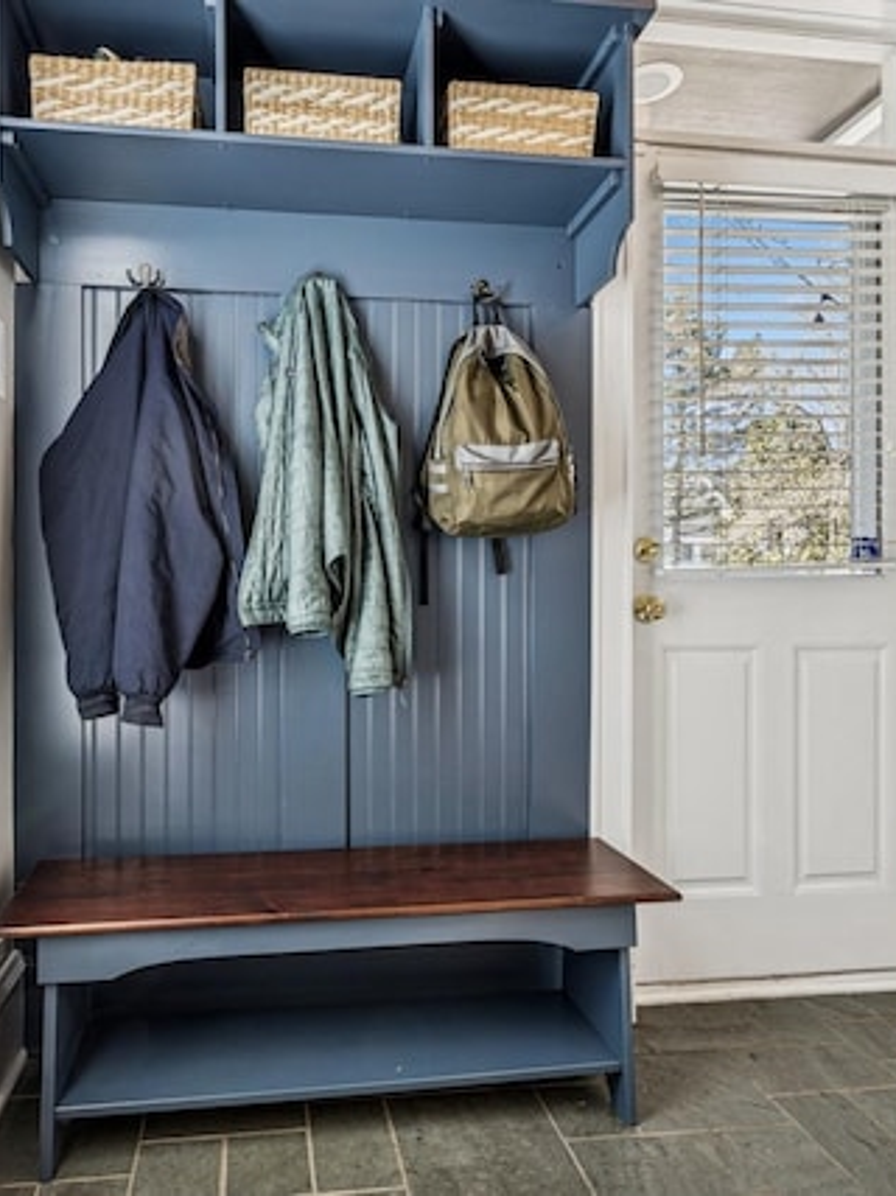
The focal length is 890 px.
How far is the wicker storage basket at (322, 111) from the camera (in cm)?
162.5
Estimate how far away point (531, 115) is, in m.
1.673
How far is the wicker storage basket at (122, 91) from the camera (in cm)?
156.2
